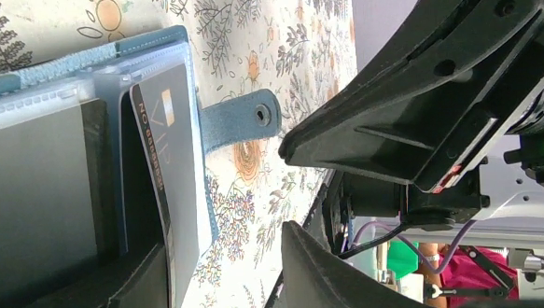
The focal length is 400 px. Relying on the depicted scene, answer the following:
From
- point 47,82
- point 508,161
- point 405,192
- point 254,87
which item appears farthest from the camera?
point 405,192

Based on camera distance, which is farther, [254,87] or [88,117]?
[254,87]

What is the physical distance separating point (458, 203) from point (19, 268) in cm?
43.2

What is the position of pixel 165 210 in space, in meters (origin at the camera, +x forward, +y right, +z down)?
(0.120, -0.033, 0.017)

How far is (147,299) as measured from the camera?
8.7 cm

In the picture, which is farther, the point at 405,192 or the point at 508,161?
the point at 405,192

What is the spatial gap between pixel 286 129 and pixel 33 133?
0.255 metres

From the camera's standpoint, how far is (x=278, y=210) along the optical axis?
304 millimetres

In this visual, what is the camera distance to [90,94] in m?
0.094

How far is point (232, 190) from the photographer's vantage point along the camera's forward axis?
0.753ft

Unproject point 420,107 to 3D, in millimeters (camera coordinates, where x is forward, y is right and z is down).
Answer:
(208, 74, -23)

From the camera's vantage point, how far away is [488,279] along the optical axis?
1472 millimetres

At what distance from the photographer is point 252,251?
0.253 m

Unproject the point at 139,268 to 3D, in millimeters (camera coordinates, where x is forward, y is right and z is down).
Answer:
(91, -31, 27)

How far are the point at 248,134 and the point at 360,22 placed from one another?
59.5 cm

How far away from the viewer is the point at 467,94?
0.658 ft

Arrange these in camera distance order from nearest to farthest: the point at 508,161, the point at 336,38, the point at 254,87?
the point at 254,87
the point at 508,161
the point at 336,38

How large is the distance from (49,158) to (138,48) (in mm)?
63

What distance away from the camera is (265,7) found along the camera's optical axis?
0.949 feet

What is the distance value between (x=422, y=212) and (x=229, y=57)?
0.317 metres

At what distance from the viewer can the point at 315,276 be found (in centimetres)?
8.9
